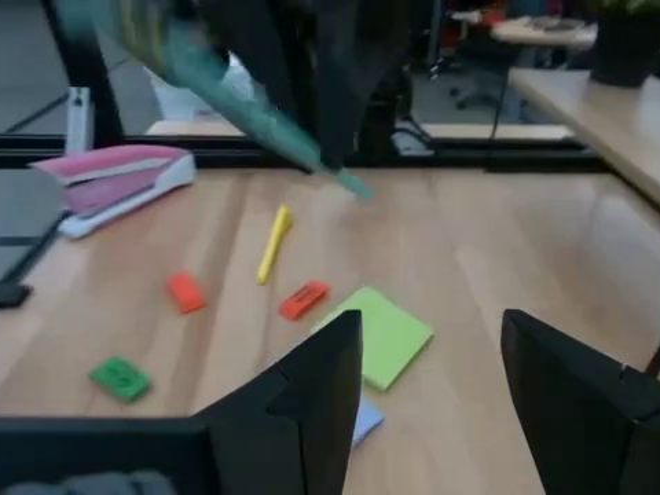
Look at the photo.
Relative to the gripper, is the green eraser at 118,377 on the left? yes
Give me the range from the camera to the green eraser at 118,377. A rough figure will do. Don't use digits. thirty-two centimetres
Does the hand have to go higher or lower in its camera image to point at the green eraser at 118,377? down
